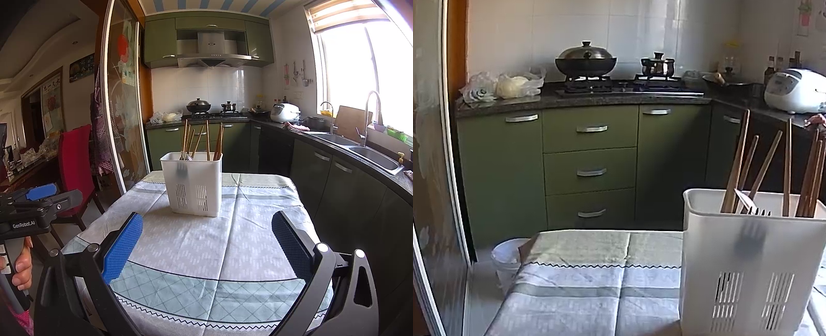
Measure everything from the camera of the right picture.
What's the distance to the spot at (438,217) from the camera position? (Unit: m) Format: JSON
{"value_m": 1.24}
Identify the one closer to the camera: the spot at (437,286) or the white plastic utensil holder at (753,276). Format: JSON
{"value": "white plastic utensil holder at (753,276)"}
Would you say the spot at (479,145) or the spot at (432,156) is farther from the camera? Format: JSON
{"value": "spot at (479,145)"}
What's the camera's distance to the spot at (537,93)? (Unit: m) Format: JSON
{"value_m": 1.96}
